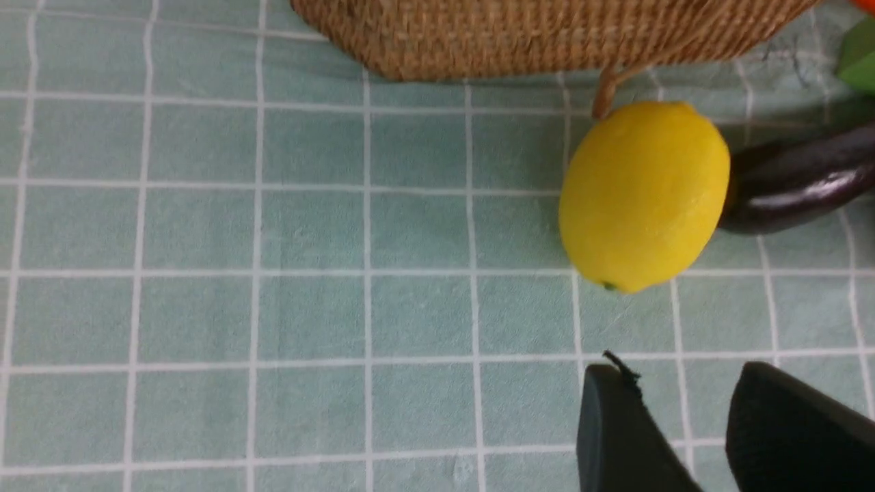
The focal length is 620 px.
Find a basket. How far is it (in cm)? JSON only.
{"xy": [420, 39], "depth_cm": 25.7}
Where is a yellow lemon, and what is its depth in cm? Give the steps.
Location: (642, 199)
Edge pixels: (613, 288), (673, 102)
Span in pixels = sqrt((673 - 613)**2 + (288 - 102)**2) = 195 px
Actual span ~ 7.8 cm
Depth = focal length * actual span / span in pixels = 620 * 7.8 / 195 = 24.8 cm
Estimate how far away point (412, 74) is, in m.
0.284
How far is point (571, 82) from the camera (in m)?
0.305
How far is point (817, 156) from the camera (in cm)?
27.6
